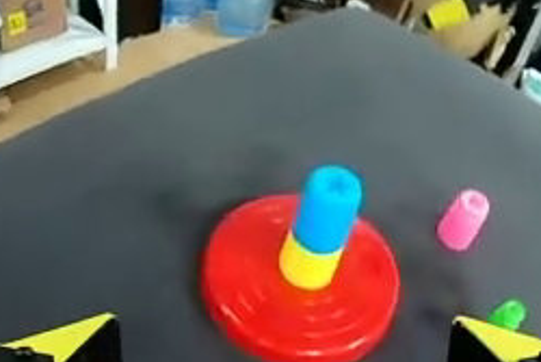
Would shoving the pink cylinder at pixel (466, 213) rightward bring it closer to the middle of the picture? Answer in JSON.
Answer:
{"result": "no"}
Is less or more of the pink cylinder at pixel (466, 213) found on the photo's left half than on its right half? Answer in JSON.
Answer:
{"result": "less"}
